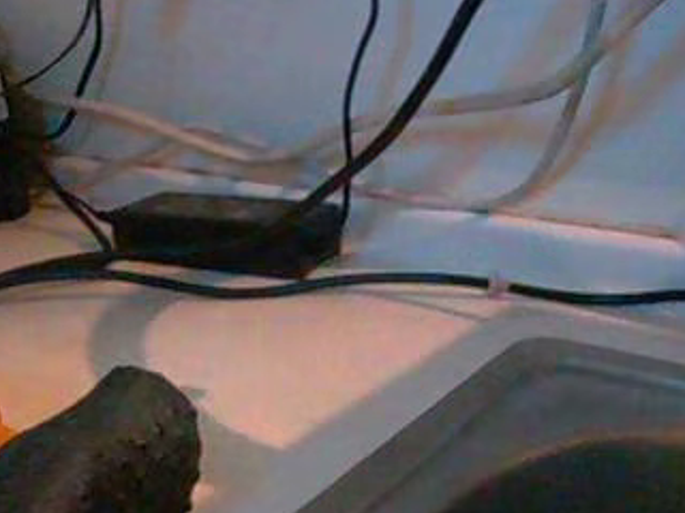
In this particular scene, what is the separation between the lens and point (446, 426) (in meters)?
0.329

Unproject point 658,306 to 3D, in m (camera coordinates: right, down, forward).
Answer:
(0.154, 0.024, 0.408)

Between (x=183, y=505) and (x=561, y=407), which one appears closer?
(x=183, y=505)

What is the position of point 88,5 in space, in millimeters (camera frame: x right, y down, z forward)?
(-151, -150, 553)

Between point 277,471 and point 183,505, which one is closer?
point 183,505

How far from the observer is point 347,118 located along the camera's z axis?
18.40 inches

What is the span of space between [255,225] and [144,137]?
14.8 centimetres

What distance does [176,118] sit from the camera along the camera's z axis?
57.7 cm

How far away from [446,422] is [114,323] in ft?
0.639

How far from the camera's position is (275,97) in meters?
0.516

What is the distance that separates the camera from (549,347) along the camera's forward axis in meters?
0.383

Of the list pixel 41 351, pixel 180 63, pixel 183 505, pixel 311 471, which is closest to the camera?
pixel 183 505

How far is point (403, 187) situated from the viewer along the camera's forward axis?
1.596 feet

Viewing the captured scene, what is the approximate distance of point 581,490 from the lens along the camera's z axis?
1.032 feet

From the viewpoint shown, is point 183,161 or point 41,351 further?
point 183,161

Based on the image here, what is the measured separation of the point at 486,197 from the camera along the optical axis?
46.5cm

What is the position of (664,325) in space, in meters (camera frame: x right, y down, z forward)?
(0.153, 0.033, 0.395)

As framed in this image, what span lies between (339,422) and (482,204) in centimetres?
17.8

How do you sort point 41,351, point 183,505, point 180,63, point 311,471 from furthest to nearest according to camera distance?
point 180,63 → point 41,351 → point 311,471 → point 183,505

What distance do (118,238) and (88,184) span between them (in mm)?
102

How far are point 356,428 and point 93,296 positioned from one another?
0.686 ft

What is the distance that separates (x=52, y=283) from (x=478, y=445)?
0.287 meters

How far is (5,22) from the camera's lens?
66.2 cm
